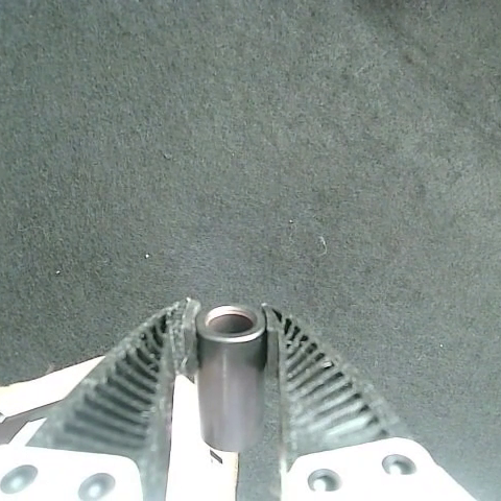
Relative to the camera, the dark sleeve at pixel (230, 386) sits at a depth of 0.12 m.
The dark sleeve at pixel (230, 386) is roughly 0.02 m across.
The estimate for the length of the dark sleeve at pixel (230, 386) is 0.04 m.
